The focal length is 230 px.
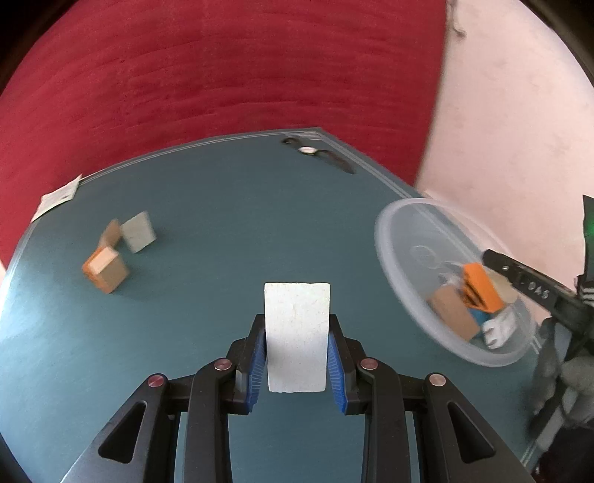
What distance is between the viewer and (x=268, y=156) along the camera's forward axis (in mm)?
386

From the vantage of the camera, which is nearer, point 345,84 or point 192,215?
point 192,215

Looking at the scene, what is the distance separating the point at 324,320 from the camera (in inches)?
4.03

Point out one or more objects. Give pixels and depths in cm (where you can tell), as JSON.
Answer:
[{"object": "white block", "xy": [297, 352], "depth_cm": 10.4}, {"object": "tan block", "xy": [105, 269], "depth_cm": 16.0}, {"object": "orange box", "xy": [482, 288], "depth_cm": 17.0}, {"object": "clear bowl", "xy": [382, 230]}, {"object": "teal table", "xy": [222, 185], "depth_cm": 30.6}]

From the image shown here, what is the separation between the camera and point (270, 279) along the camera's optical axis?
0.658 feet

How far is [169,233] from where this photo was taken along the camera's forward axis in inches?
9.13

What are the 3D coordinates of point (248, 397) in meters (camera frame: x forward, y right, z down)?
(0.067, -0.017, 0.046)

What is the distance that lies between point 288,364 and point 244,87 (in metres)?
0.56

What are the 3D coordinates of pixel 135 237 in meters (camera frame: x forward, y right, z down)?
(0.199, -0.173, -0.026)

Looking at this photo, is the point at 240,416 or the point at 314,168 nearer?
the point at 240,416

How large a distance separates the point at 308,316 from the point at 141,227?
206 mm

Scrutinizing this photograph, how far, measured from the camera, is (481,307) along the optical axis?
164 millimetres

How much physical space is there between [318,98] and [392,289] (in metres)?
0.54

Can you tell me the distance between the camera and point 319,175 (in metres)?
0.34

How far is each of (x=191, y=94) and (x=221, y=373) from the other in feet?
1.83

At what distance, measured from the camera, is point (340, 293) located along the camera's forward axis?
19.6 cm

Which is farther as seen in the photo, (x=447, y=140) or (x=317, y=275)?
(x=447, y=140)

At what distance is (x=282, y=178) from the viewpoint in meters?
0.33
